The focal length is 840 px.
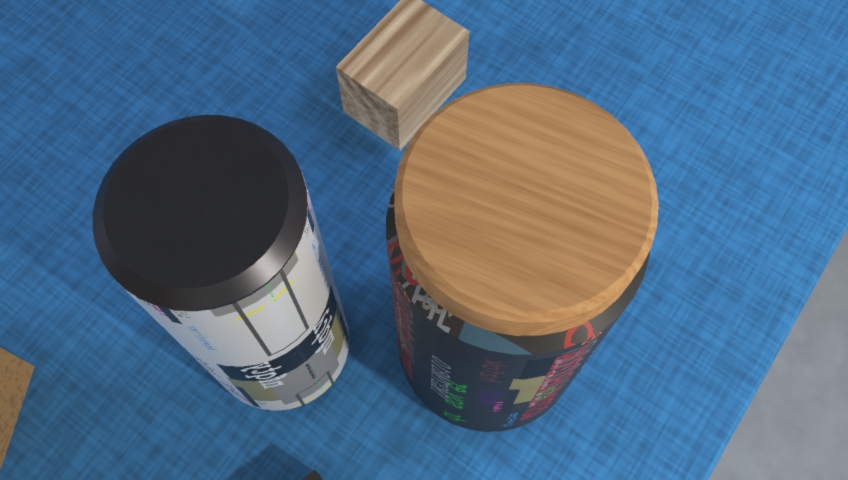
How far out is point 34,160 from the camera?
360 millimetres

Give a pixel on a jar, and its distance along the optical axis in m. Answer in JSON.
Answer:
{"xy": [514, 249], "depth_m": 0.194}

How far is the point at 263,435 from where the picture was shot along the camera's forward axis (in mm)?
316

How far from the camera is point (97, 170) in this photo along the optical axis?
358 mm

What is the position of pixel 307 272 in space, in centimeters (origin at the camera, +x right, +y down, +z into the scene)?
(-3.1, 0.9, 22.3)

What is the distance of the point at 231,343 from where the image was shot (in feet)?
0.745

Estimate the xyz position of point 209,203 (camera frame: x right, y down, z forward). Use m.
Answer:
(-0.052, -0.009, 0.205)

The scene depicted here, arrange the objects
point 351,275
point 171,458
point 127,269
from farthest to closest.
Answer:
point 351,275, point 171,458, point 127,269

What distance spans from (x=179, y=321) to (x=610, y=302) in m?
0.105

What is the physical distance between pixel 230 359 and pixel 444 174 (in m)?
0.089

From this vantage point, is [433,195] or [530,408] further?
[530,408]

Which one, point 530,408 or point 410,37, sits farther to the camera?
point 410,37

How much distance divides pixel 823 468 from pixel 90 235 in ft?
3.864

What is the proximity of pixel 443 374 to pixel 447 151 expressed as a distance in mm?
76

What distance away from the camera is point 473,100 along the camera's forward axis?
20.9 centimetres

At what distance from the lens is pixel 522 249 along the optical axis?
0.194 m

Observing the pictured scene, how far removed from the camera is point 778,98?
1.217 feet

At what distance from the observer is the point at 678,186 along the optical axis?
0.355m
